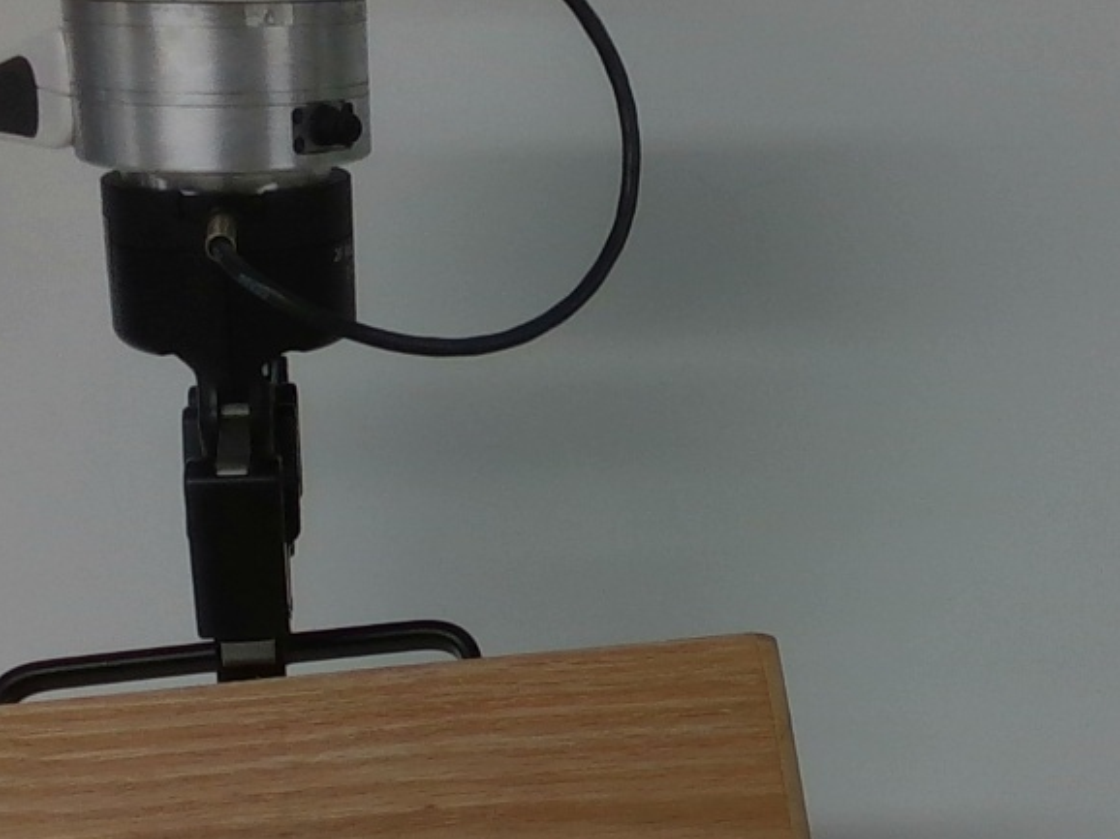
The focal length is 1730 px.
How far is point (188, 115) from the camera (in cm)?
47.9
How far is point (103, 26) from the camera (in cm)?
47.9
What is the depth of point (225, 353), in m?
0.506
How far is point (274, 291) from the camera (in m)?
0.506
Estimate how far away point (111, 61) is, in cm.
48.0
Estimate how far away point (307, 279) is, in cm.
51.2
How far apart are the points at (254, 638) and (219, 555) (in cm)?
4.3
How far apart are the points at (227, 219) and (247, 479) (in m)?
0.099
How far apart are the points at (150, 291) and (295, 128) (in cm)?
6.5
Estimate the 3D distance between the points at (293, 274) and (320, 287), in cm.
1.2
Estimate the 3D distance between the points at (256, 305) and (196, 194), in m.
0.057
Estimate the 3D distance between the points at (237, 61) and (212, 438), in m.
0.109
